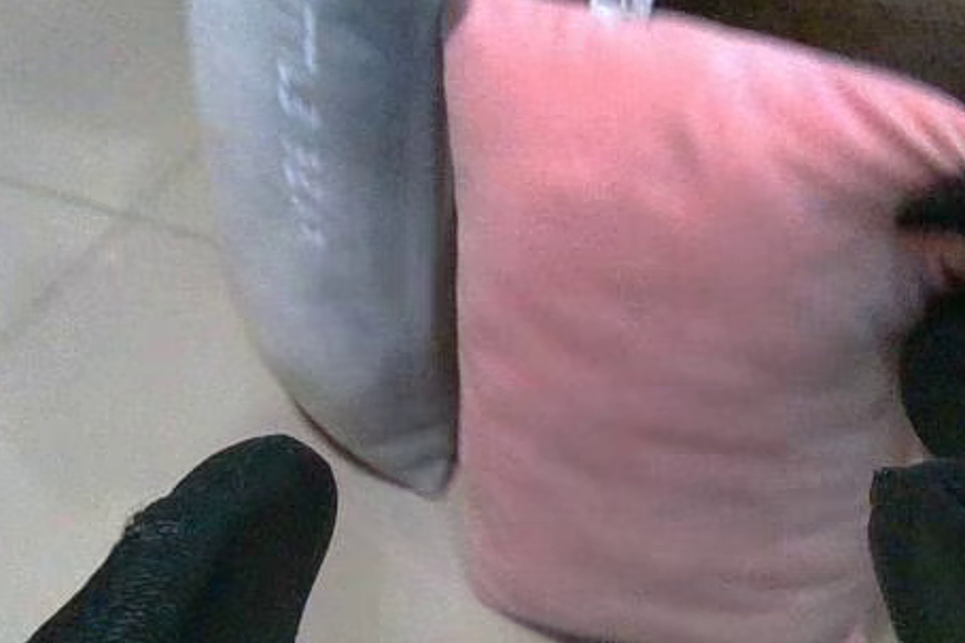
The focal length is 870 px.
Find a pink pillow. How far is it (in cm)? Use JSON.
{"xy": [692, 287], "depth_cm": 36.5}
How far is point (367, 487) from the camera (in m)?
0.657
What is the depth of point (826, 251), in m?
0.336
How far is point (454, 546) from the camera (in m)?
0.631
